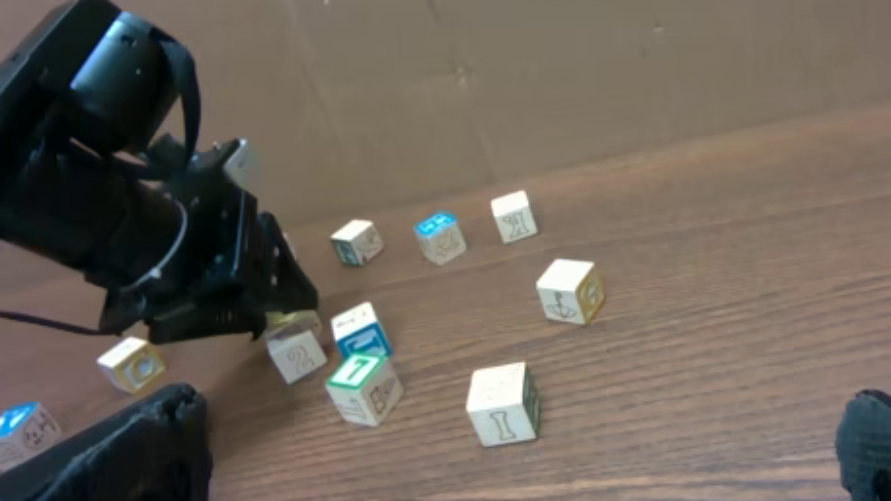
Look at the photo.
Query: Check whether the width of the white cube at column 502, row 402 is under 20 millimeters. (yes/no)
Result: no
